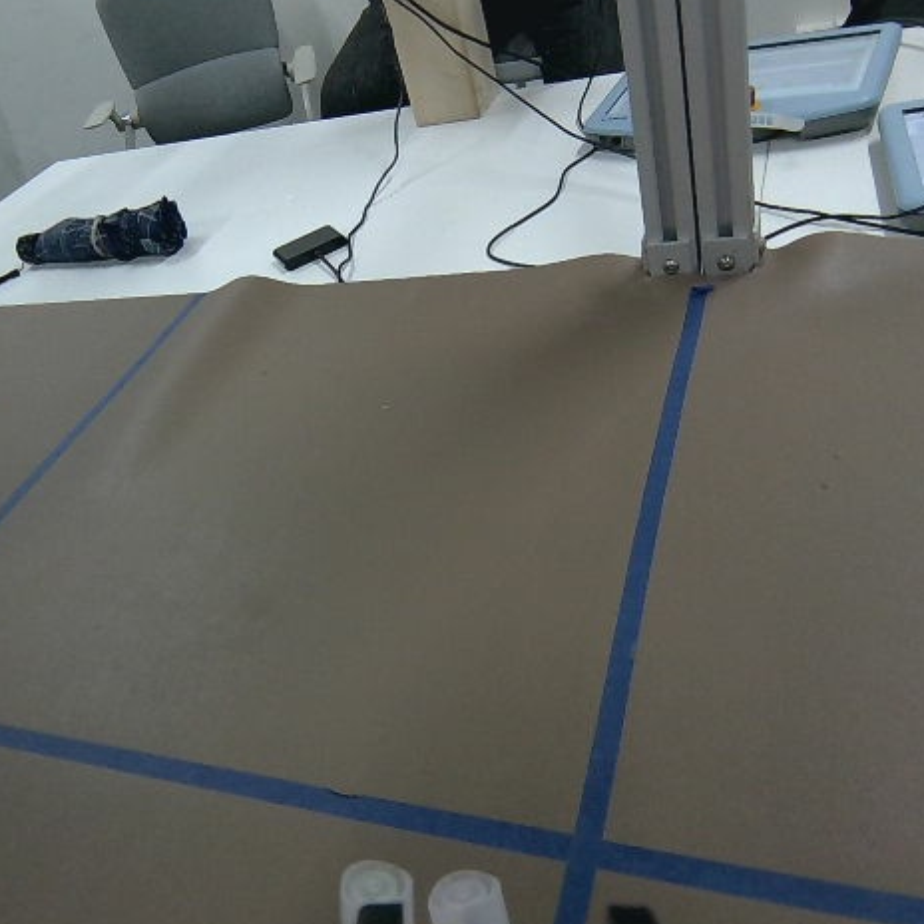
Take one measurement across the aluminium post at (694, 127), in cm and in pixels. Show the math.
Actual size: about 6.1 cm
Edges: (637, 132), (750, 124)
Size in the image = sqrt((750 - 637)^2 + (132 - 124)^2) = 113 px
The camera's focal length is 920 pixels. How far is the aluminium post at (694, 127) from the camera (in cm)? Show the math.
Distance from the camera = focal length * actual size / size in the image = 920 * 6.1 / 113 = 49.7 cm
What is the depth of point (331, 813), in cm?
35.1
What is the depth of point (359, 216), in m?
1.068
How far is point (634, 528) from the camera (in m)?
0.423
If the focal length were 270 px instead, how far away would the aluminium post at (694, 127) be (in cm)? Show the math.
Distance from the camera = focal length * actual size / size in the image = 270 * 6.1 / 113 = 14.6 cm
